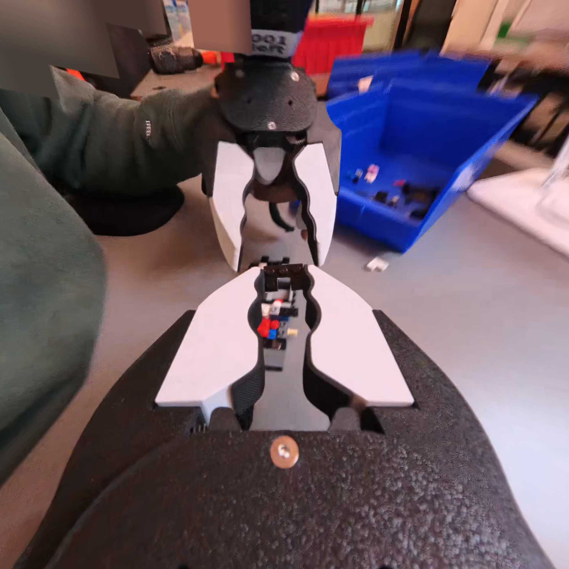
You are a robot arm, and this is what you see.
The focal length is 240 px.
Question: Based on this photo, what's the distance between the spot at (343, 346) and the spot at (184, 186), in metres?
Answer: 0.418

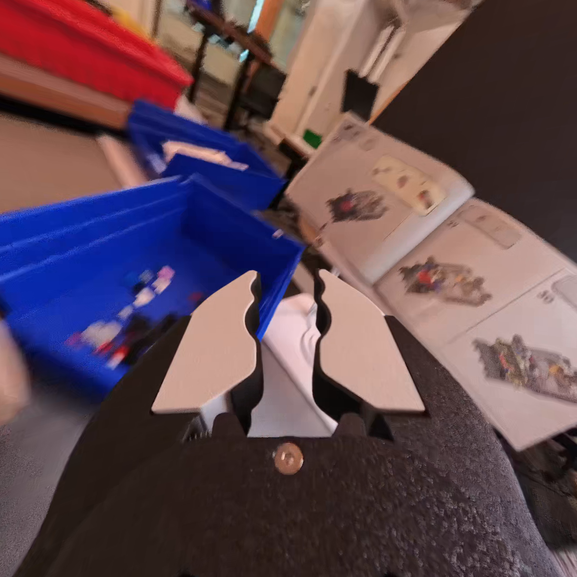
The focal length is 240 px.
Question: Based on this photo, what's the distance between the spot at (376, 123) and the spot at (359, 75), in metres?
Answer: 1.666

